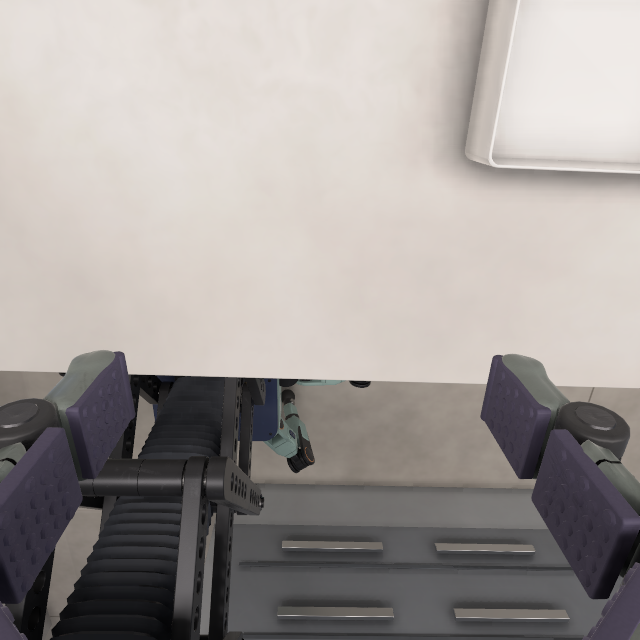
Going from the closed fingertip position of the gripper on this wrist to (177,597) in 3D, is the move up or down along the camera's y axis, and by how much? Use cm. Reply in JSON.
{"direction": "down", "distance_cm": 29.0}

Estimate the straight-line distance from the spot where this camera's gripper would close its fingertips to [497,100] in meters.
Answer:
0.35

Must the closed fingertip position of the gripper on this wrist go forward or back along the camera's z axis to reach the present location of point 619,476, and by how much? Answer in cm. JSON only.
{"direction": "back", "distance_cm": 4.7}

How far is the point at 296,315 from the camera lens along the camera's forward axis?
0.53 metres

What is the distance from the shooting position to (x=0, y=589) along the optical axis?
0.278ft

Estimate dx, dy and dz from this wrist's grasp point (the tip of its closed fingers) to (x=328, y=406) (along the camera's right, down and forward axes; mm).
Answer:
(30, 261, 1350)

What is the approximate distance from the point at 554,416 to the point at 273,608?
52.58 inches

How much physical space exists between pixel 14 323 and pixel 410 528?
131.0 centimetres

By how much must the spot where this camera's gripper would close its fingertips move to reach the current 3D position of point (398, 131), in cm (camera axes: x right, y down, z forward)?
(8.0, -20.4, 31.3)

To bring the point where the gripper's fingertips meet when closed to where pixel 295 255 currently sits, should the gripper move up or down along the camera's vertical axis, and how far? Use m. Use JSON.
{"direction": "up", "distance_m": 0.090}

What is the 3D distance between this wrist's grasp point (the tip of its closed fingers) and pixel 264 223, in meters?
0.37

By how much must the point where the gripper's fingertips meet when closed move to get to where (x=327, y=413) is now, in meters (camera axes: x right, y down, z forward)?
(0.027, 0.286, 1.361)

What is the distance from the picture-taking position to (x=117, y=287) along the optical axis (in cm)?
51.4

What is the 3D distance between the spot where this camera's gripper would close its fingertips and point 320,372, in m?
0.43

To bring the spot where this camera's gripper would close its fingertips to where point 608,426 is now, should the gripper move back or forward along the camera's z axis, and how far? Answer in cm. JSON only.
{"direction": "back", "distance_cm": 3.6}

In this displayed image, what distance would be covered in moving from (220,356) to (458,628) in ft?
3.58

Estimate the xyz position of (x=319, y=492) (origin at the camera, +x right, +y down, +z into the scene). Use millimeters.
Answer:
(-2, 598, 1591)

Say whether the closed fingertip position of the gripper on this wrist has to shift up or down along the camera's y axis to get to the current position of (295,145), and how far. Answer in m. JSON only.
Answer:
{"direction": "up", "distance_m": 0.192}

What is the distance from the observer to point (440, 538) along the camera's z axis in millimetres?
1433

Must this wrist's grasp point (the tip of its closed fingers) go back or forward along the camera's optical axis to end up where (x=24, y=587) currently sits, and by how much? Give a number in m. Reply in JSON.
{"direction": "back", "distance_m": 0.051}
